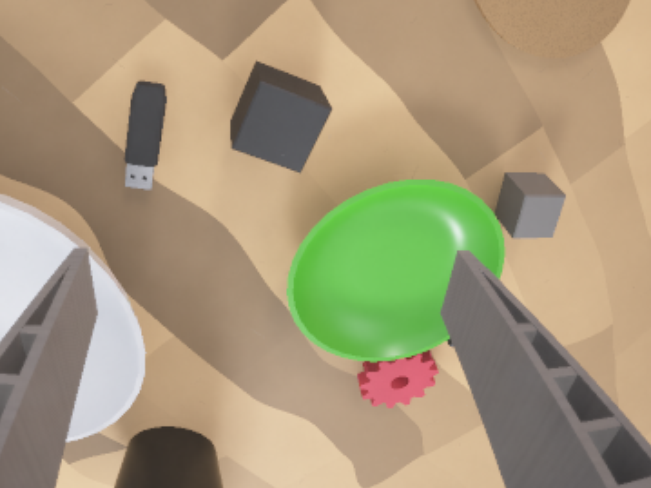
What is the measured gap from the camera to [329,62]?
8.57 inches

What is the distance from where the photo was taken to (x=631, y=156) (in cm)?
27.1

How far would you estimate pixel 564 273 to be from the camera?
0.310m

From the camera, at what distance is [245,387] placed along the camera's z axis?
320mm

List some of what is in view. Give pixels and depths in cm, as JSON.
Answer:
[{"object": "bowl", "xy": [388, 267], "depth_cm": 27.9}, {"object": "block", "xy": [528, 205], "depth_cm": 24.6}, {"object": "USB stick", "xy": [144, 133], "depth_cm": 21.3}, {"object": "cube", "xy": [278, 117], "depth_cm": 19.7}]
